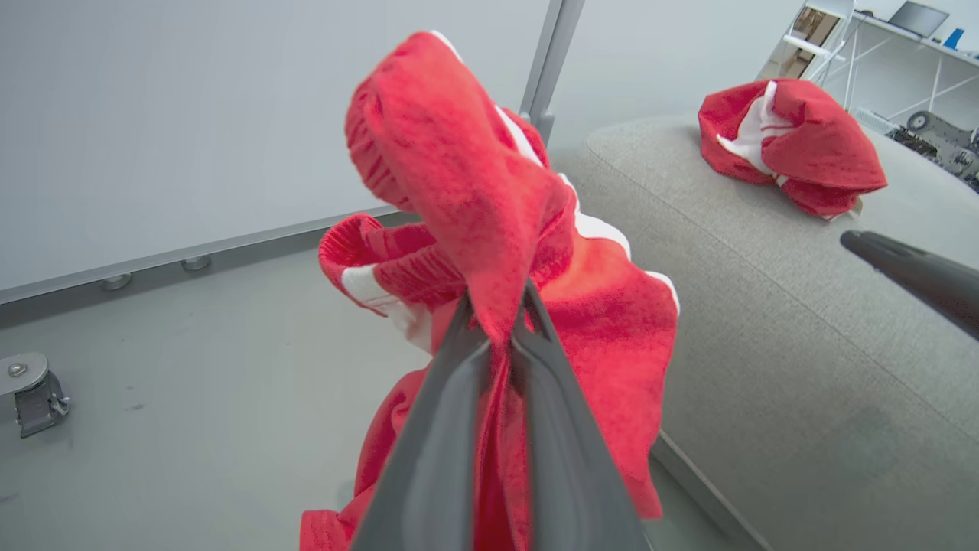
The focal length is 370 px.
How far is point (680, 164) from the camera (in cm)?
42.1
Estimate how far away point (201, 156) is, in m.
0.439
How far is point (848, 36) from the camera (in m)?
2.880
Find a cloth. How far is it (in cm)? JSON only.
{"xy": [783, 138], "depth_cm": 34.0}
